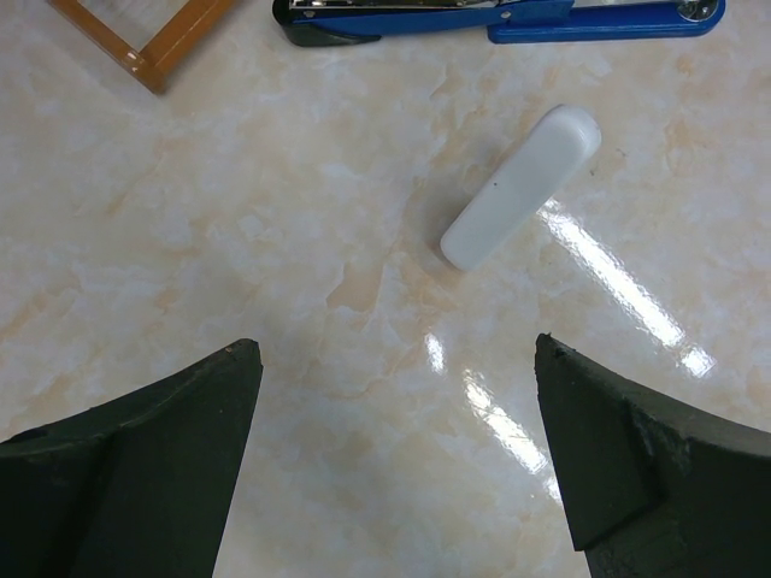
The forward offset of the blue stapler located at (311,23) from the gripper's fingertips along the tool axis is two hundred thirty-three millimetres.
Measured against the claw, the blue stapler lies left.
